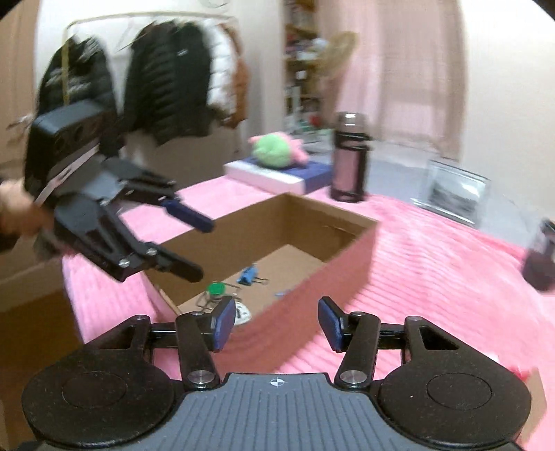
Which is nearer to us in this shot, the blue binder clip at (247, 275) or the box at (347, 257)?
the box

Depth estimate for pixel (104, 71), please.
84.7 centimeters

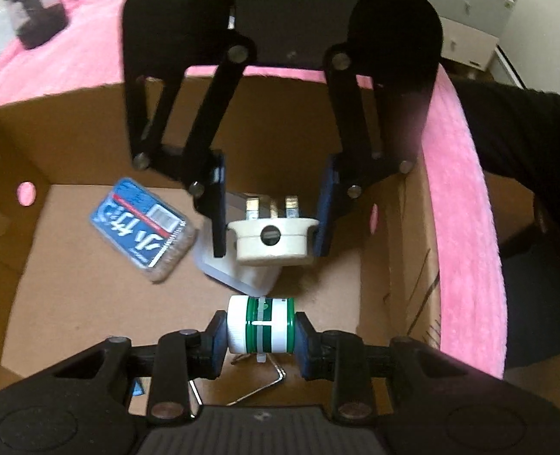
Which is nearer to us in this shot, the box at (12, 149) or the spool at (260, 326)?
the spool

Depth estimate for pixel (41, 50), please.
42.4 centimeters

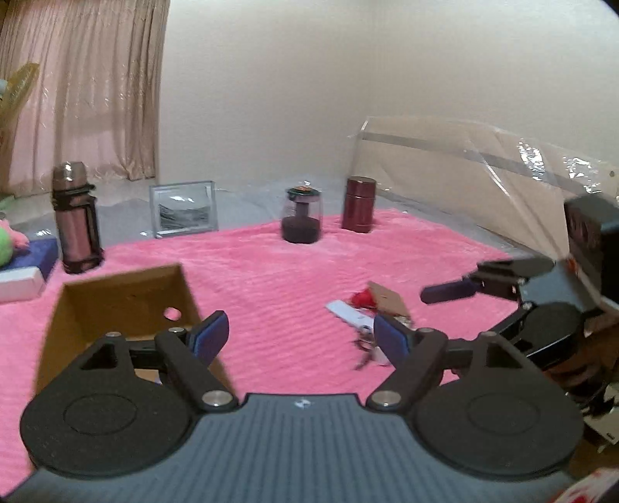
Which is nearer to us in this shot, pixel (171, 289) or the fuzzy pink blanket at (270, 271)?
pixel (171, 289)

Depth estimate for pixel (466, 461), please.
3.6 centimeters

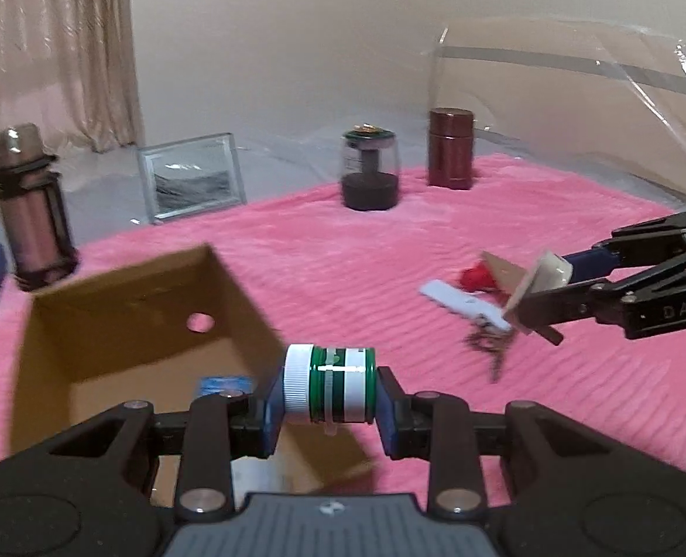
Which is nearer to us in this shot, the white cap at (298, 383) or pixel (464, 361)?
the white cap at (298, 383)

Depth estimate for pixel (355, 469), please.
21.1 centimeters

